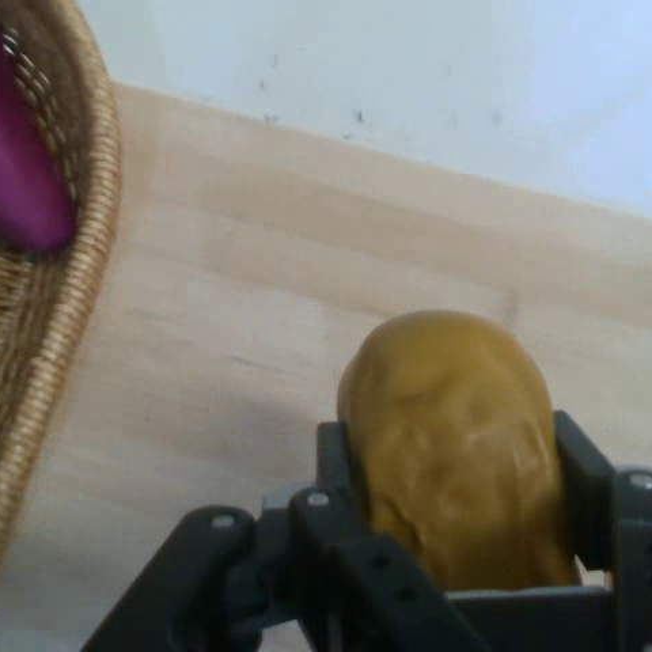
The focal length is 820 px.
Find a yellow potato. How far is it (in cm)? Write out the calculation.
Position in the image: (446, 406)
Opposite edges: (361, 470), (553, 438)
Size in the image = √((553 - 361)² + (470 - 438)²) = 195 px
True size ≈ 3.8 cm
Depth = focal length × true size / size in the image = 820 × 3.8 / 195 = 16.0 cm
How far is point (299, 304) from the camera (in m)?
0.33
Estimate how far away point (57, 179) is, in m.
0.31
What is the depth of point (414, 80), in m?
0.36
